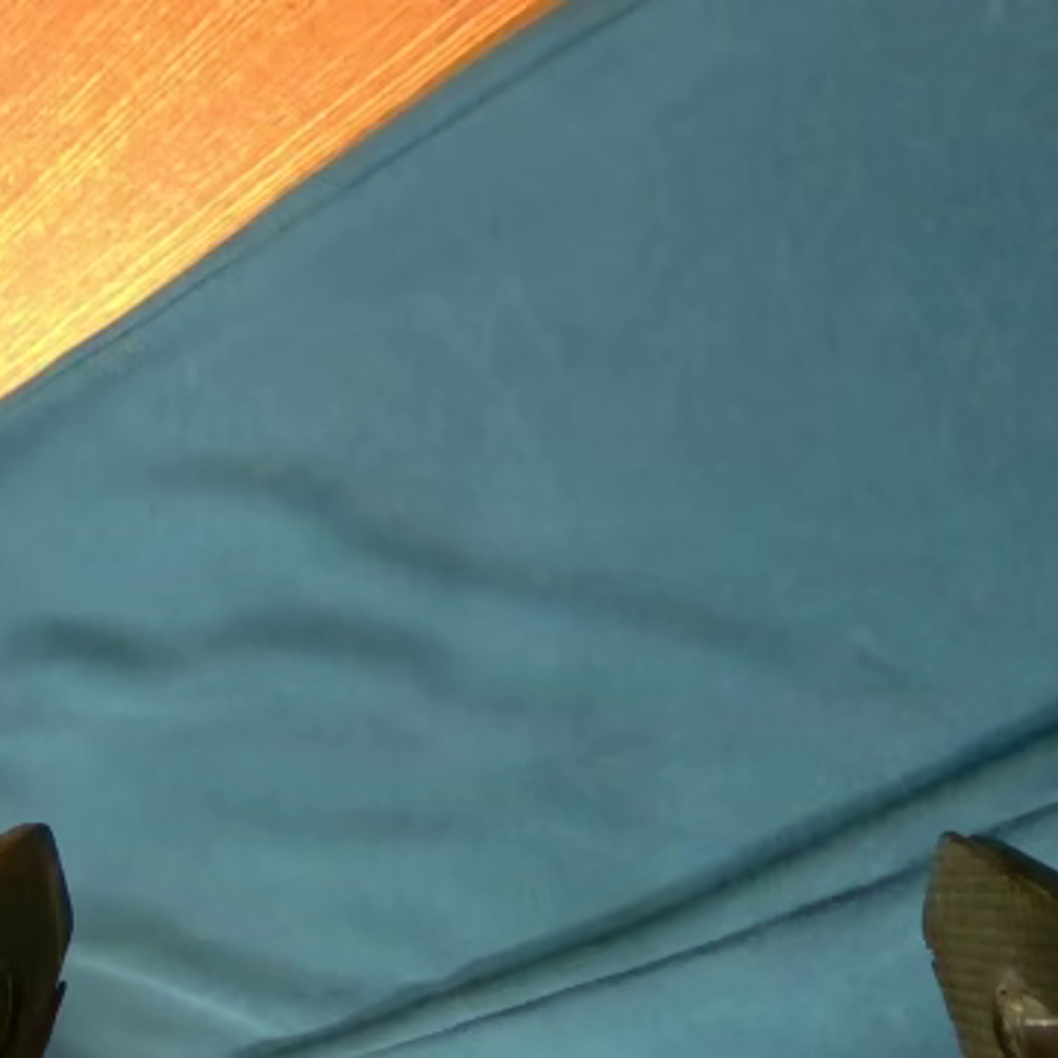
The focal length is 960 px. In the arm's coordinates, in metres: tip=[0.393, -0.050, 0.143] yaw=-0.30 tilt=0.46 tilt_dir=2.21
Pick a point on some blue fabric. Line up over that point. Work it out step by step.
Blue fabric: pixel (765, 480)
Where the gripper would land: (752, 573)
Error right in the image ≈ 0.002 m
Error up in the image ≈ 0.024 m
Image right, in the arm's axes = (cos(yaw), sin(yaw)) = (cos(-0.30), sin(-0.30)) = (0.955, -0.296)
Image up, in the arm's axes = (-sin(yaw), cos(yaw)) = (0.296, 0.955)
Move = error right · image right + error up · image up = 0.002 · (0.955, -0.296) + 0.024 · (0.296, 0.955) = (0.009, 0.022) m
New position = tip + move = (0.393, -0.050) + (0.009, 0.022) = (0.402, -0.028) m
Distance to move = √(0.009² + 0.022²) = 0.024 m
Lined up before the move (within 0.02 m)? 0.024 ≥ 0.02, so no
